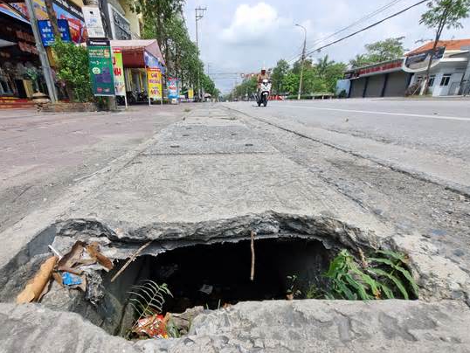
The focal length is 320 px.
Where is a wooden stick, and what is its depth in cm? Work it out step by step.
Pixel: (252, 255)
Endpoints: (252, 231), (252, 280)
Apparent size = 280 − 231 = 49 px
Actual size ≈ 10.0 cm
Depth = focal length × actual size / apparent size = 320 × 10.0 / 49 = 65.3 cm
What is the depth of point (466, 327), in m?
0.414
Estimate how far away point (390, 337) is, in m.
0.404
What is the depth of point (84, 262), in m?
0.608
